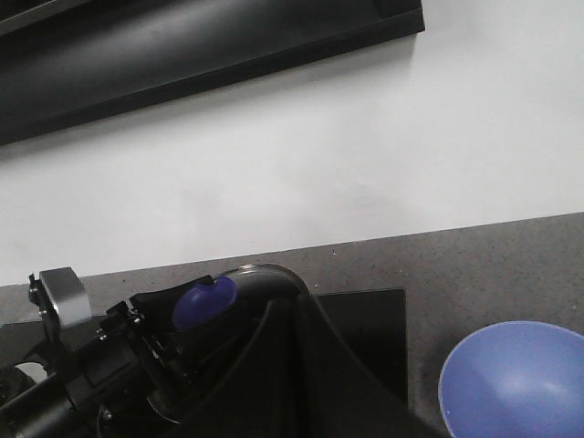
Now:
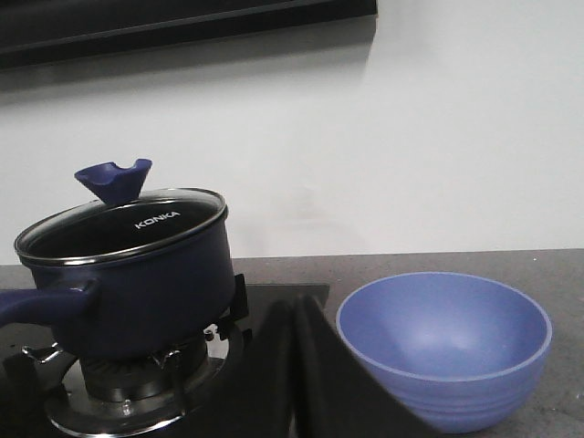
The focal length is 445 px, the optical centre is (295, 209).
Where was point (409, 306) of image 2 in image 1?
[498, 352]
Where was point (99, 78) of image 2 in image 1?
[121, 119]
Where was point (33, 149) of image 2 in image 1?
[80, 188]
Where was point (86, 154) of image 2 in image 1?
[132, 186]
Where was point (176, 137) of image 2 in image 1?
[217, 160]
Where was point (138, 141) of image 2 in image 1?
[179, 169]
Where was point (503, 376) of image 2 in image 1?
out of view
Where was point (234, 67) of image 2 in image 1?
[261, 86]
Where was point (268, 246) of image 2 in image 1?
[331, 236]
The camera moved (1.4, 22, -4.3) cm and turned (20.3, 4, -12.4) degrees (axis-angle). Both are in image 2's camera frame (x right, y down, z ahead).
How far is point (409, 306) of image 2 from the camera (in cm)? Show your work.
In image 1: (498, 352)
Lens distortion: small
Without the rotation = (498, 352) rotated by (-20.3, -4, 12.4) degrees = (442, 598)
Parallax in y = 598 − 306 = 292 px
Pixels from centre = 598 − 209 = 389 px
Depth = (focal length × move down − pixels from centre × move ahead) / parallax = (445 × 22 − 389 × (-4.3)) / 292 = (9790 − (-1672.7)) / 292 = 11462.7 / 292 = 39.3 cm
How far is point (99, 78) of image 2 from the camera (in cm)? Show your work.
In image 1: (121, 119)
Lens distortion: small
Without the rotation = (121, 119) rotated by (-20.3, -4, 12.4) degrees = (95, 238)
Parallax in y = 238 − 78 = 160 px
Pixels from centre = 238 − 209 = 29 px
Depth = (focal length × move down − pixels from centre × move ahead) / parallax = (445 × 22 − 29 × (-4.3)) / 160 = (9790 − (-124.7)) / 160 = 9914.7 / 160 = 62.0 cm
